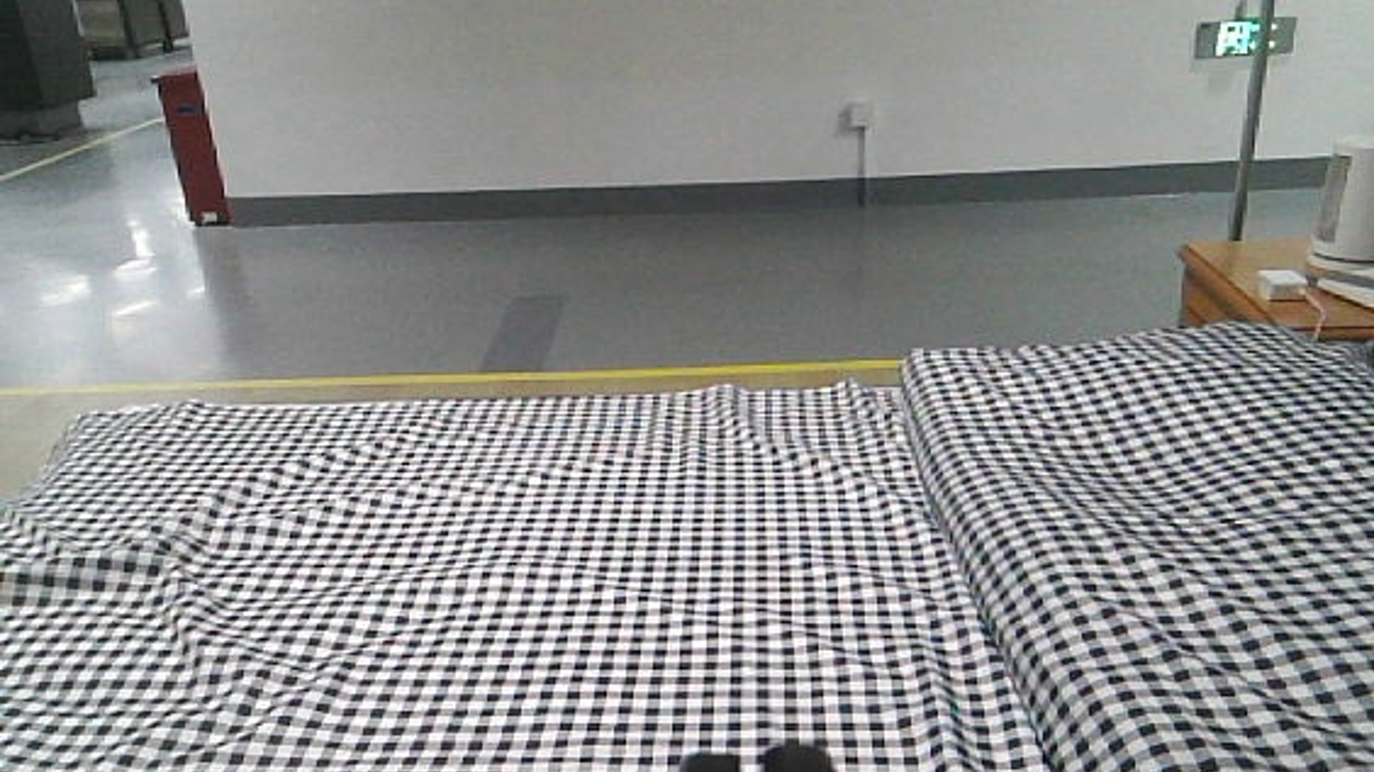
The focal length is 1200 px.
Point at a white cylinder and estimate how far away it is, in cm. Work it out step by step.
Pixel: (1372, 166)
Opposite edges: (1353, 262), (1371, 137)
Apparent size = sqrt((1371 - 1353)^2 + (262 - 137)^2) = 126 px
Real size: about 18.9 cm
Depth = focal length * real size / apparent size = 1200 * 18.9 / 126 = 180.0 cm
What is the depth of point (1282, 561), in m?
0.929
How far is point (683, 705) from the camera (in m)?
0.918
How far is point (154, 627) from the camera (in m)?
1.046
